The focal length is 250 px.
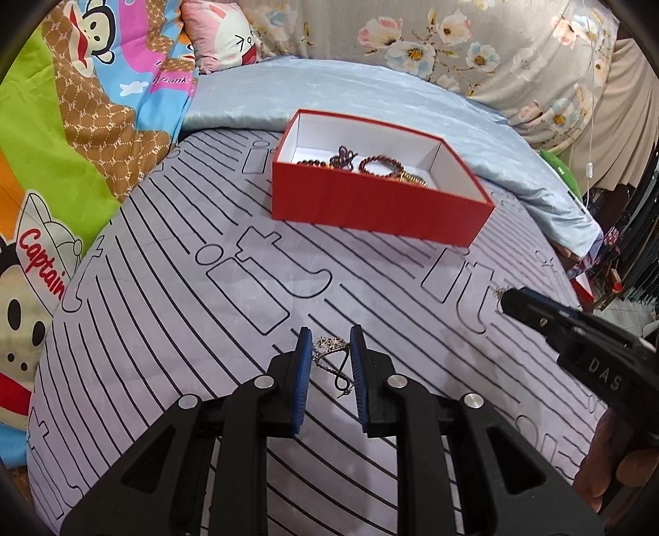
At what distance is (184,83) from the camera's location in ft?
1.219

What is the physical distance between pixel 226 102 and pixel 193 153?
15.8cm

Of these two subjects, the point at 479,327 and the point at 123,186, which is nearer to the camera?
the point at 479,327

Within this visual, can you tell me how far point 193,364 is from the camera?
0.491 ft

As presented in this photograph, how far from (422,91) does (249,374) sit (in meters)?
1.062

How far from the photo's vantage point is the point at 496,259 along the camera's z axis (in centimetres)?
26.7

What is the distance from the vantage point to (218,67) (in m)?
0.601

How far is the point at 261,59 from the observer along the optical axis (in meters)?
0.812

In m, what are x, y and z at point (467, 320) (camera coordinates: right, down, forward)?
(0.129, 0.049, 0.208)

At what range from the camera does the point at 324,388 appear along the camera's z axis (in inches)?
6.20

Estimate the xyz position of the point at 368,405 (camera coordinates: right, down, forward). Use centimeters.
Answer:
(1.2, 4.3, 7.0)

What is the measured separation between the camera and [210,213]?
0.240 metres

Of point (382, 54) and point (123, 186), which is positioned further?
point (382, 54)

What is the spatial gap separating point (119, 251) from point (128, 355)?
0.372 feet

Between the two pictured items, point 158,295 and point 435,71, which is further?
point 435,71

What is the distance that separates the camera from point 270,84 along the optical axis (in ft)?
1.605

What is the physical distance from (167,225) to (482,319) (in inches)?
12.93

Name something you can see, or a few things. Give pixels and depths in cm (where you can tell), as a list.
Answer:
- colourful cartoon blanket (61, 123)
- light blue quilt (370, 90): 59.7 cm
- pink pillow (222, 32)
- red box (379, 205): 23.0 cm
